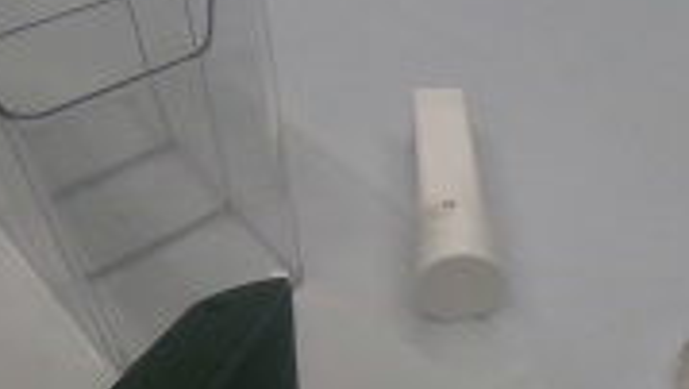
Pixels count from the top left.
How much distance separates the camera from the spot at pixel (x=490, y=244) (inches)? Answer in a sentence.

The camera sees the spot at pixel (x=490, y=244) at a depth of 9.1 in.

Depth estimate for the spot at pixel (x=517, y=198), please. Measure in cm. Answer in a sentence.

The distance between the lens and the spot at pixel (x=517, y=198) is 27.8 cm.

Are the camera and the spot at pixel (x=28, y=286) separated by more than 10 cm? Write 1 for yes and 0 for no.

1

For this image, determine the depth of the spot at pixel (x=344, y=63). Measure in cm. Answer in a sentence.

In camera coordinates, the spot at pixel (x=344, y=63) has a depth of 34.2 cm.

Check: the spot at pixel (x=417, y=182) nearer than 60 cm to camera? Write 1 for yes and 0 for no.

1

